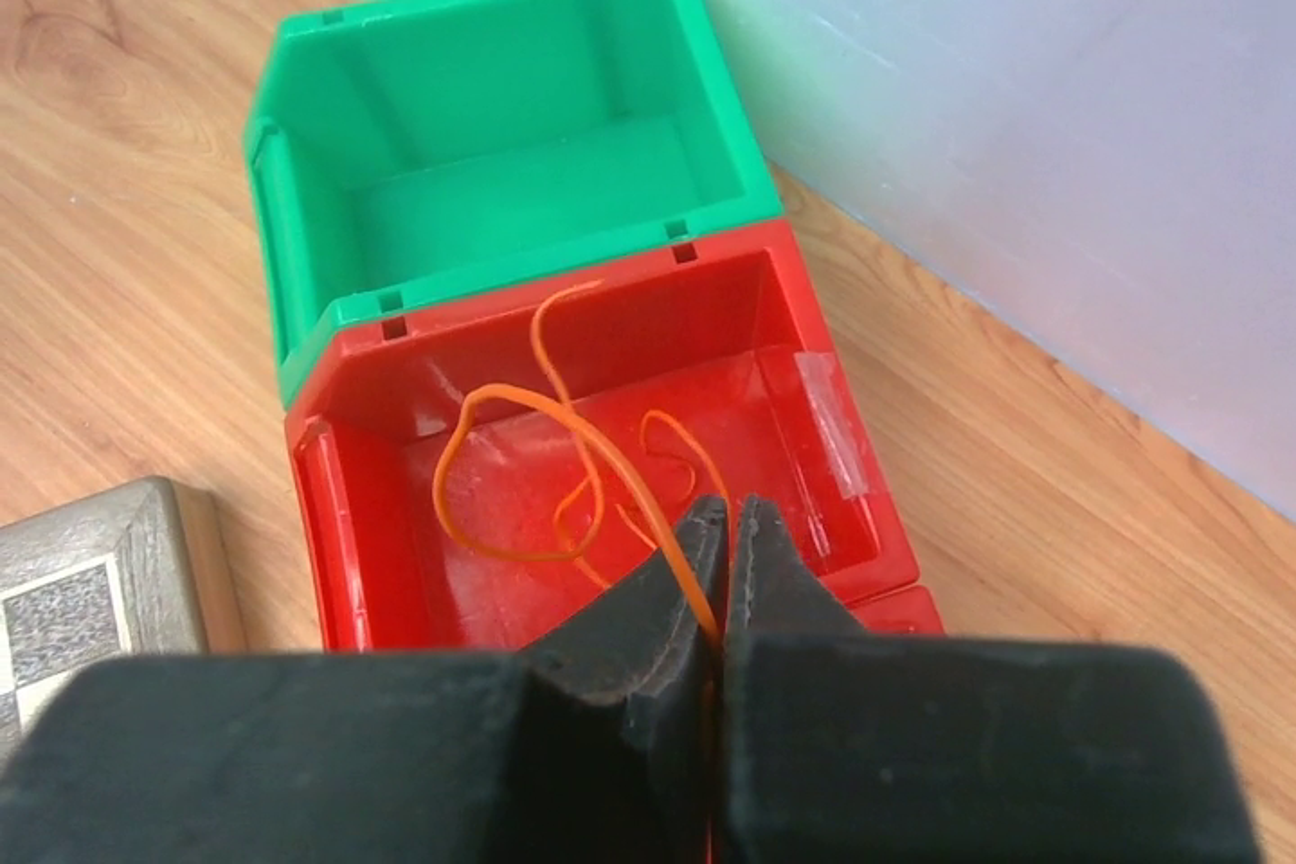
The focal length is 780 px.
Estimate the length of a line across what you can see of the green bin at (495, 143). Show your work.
Physical span ≈ 18.1 cm
Edges: (259, 223), (717, 45)
Apparent span = sqrt((717 - 259)^2 + (223 - 45)^2) = 491 px
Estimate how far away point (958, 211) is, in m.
0.29
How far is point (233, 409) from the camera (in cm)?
29.6
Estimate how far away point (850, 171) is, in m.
0.32
